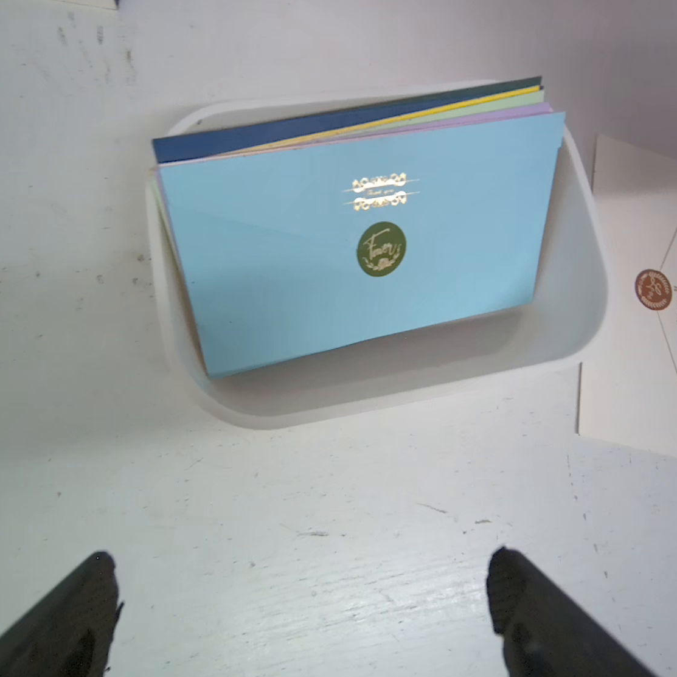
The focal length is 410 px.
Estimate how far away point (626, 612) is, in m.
0.259
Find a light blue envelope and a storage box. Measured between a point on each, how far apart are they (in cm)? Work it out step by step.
Light blue envelope: pixel (338, 245), depth ≈ 22.1 cm
Storage box: pixel (569, 323), depth ≈ 24.2 cm
Offset across the image ≈ 14.4 cm
Depth offset = 24.2 - 22.1 = 2.1 cm
Distance = sqrt(offset across the image^2 + depth offset^2) = sqrt(14.4^2 + 2.1^2) = 14.6 cm
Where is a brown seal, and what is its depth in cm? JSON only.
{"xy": [654, 291], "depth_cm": 30.3}
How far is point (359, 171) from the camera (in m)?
0.210
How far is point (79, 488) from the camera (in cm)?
23.5
